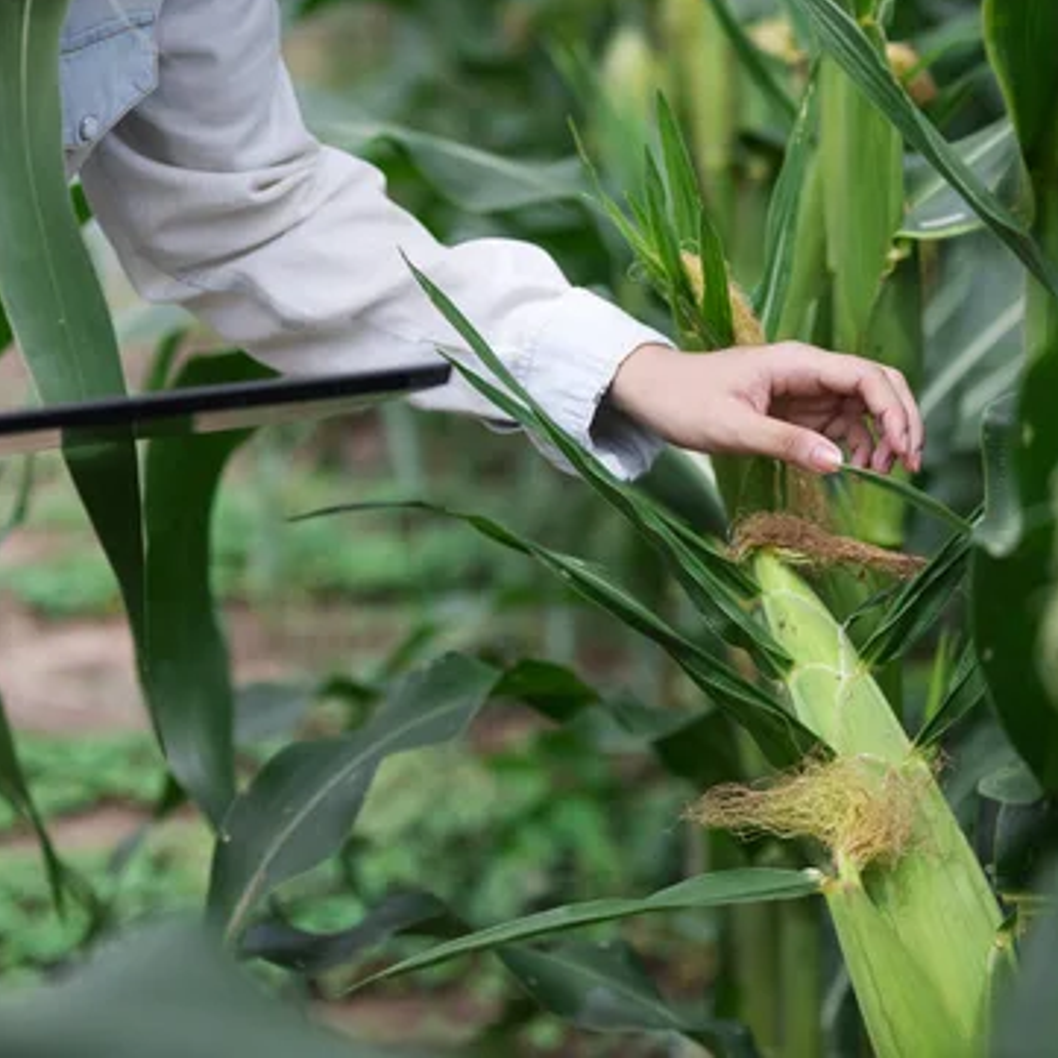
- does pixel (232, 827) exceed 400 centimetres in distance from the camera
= no
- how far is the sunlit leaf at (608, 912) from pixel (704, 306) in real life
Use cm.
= 30
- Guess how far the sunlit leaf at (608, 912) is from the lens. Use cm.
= 149
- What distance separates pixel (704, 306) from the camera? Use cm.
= 159
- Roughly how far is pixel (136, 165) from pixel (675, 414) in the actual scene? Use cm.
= 38
